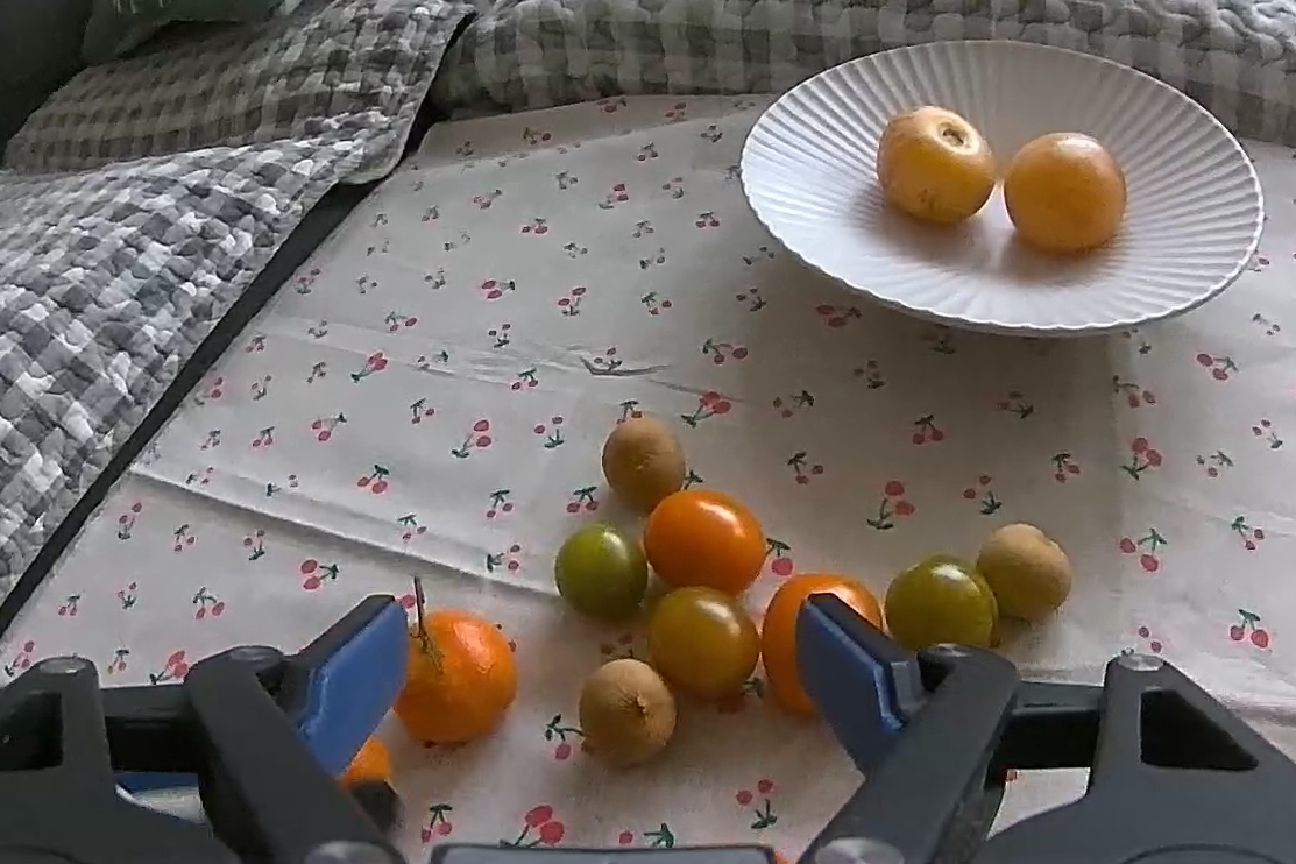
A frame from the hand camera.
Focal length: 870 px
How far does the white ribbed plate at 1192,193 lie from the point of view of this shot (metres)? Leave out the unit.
0.277
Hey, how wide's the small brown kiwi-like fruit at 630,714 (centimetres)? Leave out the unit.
2.5
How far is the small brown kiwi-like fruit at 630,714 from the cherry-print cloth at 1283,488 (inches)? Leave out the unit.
8.9
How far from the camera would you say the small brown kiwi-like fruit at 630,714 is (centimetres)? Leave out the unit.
21.3
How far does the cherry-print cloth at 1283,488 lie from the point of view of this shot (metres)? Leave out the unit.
0.223
